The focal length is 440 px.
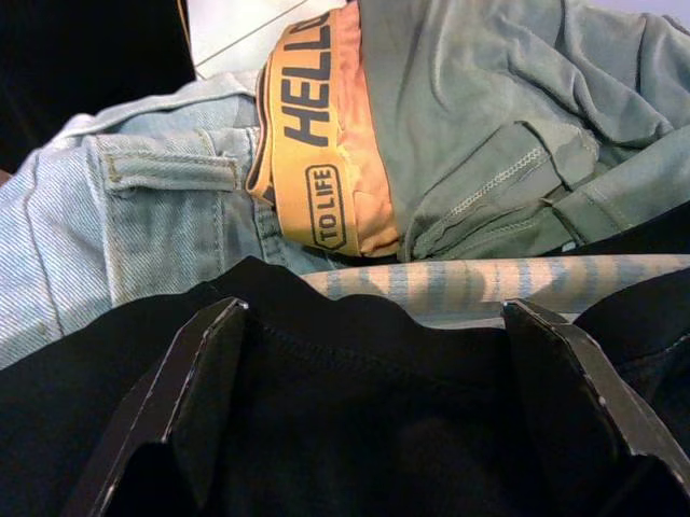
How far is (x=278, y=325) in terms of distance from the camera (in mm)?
105

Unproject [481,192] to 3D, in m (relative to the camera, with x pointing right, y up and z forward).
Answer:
(0.055, 0.026, 0.176)

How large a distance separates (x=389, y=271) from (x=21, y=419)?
0.323 ft

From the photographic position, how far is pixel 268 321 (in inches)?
4.17

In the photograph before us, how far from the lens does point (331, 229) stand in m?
0.175

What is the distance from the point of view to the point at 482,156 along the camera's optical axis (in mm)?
180

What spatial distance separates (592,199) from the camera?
0.171 meters

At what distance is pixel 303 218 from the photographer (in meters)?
0.173

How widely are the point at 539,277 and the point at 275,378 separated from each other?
3.13 inches

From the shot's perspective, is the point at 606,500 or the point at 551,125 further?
the point at 551,125

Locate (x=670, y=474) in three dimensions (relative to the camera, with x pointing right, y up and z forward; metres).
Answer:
(0.046, -0.031, 0.061)

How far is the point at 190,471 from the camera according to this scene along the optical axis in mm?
68

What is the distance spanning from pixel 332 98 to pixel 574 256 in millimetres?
110

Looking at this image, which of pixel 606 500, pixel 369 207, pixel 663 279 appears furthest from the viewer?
pixel 369 207

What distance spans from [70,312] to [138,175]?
4.5 cm

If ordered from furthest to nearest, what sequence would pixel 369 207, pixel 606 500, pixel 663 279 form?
pixel 369 207 > pixel 663 279 > pixel 606 500

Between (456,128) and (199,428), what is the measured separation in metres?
0.155

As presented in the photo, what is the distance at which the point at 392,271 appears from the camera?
0.458 ft

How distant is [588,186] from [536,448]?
0.409ft

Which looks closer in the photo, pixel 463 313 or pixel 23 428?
pixel 23 428

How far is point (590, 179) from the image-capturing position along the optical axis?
18.0 centimetres

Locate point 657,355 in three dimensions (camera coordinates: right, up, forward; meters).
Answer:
(0.063, -0.020, 0.088)

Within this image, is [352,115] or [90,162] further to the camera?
[352,115]
